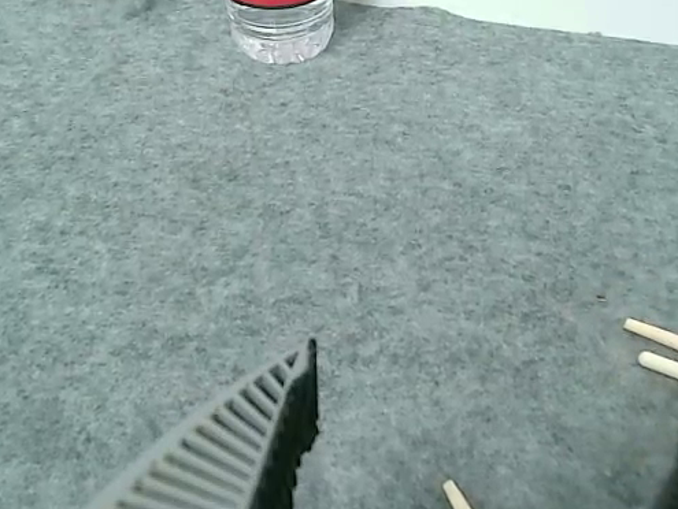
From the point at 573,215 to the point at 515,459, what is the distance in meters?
0.121

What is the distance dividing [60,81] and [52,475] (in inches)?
9.47

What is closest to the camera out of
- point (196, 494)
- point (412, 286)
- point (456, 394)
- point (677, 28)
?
point (196, 494)

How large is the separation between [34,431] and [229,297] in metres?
0.080

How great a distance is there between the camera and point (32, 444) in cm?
20.9

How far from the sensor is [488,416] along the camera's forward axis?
0.209 meters

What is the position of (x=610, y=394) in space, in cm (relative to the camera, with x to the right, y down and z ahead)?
(9.4, 4.9, 21.3)

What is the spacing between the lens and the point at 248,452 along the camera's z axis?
91 millimetres

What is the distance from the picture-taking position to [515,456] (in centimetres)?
19.9

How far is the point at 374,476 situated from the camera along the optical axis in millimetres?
197

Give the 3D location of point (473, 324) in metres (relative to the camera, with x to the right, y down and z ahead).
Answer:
(0.051, 0.027, 0.235)

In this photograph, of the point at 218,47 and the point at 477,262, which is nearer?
the point at 477,262

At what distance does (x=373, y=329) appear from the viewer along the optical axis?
0.771 ft

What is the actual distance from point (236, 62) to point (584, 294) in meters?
0.239

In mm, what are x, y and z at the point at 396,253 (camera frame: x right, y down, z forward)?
(24, 0, 261)

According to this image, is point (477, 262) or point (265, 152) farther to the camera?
point (265, 152)

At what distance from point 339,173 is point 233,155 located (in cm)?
5.5

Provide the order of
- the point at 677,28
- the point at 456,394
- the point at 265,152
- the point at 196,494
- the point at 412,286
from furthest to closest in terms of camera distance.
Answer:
the point at 677,28 → the point at 265,152 → the point at 412,286 → the point at 456,394 → the point at 196,494

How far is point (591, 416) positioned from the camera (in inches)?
8.19

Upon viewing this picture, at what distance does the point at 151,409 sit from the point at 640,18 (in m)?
0.347

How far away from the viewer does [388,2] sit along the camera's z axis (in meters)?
0.406

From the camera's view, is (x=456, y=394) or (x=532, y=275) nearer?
(x=456, y=394)

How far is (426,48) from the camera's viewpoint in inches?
14.62
